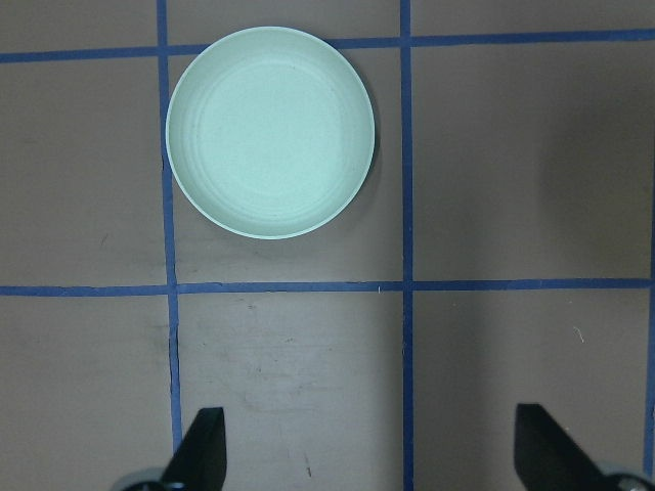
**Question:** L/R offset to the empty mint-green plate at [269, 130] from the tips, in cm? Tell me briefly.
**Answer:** Best guess: 7.3 centimeters to the left.

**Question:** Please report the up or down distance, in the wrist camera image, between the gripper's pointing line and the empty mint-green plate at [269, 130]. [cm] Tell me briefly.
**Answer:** 14.0 centimeters up in the tool frame.

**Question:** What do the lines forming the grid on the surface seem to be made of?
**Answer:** Blue tape

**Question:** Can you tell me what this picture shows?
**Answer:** A pale mint-green plate rests on a brownish-grey surface marked with a blue grid, with two dark gripper fingers at the bottom edge.

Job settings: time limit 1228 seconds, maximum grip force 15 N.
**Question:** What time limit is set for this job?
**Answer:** 1228 seconds

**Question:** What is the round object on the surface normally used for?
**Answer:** Serving or holding food

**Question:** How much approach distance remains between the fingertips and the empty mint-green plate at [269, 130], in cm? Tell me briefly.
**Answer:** About 32.5 centimeters along the axis.

